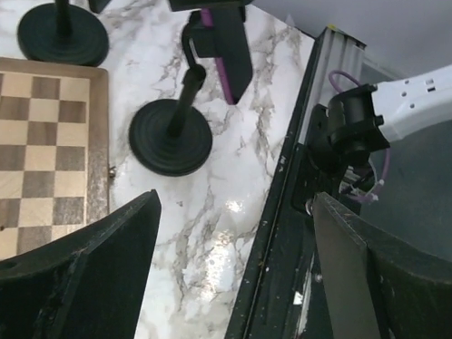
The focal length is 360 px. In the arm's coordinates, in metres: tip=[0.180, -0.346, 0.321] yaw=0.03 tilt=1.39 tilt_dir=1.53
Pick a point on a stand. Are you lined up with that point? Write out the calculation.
Stand: at (58, 33)
Where the gripper would land if lowered vertically: (149, 295)
Error right in the picture ≈ -0.166 m
Error up in the picture ≈ 0.313 m
Picture right, in the arm's axes = (cos(yaw), sin(yaw)) = (cos(0.03), sin(0.03)) = (1.000, 0.030)
Picture up, in the arm's axes = (-sin(yaw), cos(yaw)) = (-0.030, 1.000)
Move = error right × picture right + error up × picture up = -0.166 × (1.000, 0.030) + 0.313 × (-0.030, 1.000) = (-0.175, 0.308) m
Target = tip + move = (0.180, -0.346) + (-0.175, 0.308) = (0.005, -0.038) m
Length of the move = √((-0.175)² + 0.308²) = 0.354 m
Lined up (within 0.02 m)? 0.354 ≥ 0.02, so no
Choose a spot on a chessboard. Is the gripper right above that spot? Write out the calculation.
Chessboard: at (34, 173)
Where the gripper would land if lowered vertically: (149, 295)
Error right in the picture ≈ -0.141 m
Error up in the picture ≈ 0.112 m
Picture right, in the arm's axes = (cos(yaw), sin(yaw)) = (cos(0.03), sin(0.03)) = (1.000, 0.030)
Picture up, in the arm's axes = (-sin(yaw), cos(yaw)) = (-0.030, 1.000)
Move = error right × picture right + error up × picture up = -0.141 × (1.000, 0.030) + 0.112 × (-0.030, 1.000) = (-0.144, 0.108) m
Target = tip + move = (0.180, -0.346) + (-0.144, 0.108) = (0.036, -0.238) m
Length of the move = √((-0.144)² + 0.108²) = 0.180 m
Lined up (within 0.02 m)? 0.180 ≥ 0.02, so no
